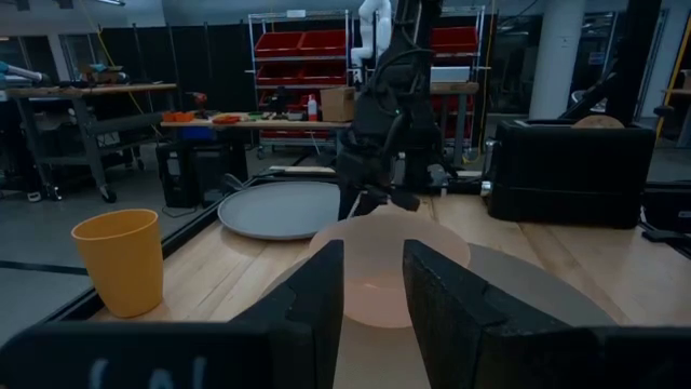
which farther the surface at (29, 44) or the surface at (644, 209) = The surface at (29, 44).
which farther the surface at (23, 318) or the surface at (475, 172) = The surface at (23, 318).
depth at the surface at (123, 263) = 355 millimeters.
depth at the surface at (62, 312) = 362 millimeters.
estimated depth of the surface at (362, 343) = 334 millimeters.
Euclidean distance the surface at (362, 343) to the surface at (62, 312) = 315 millimeters.
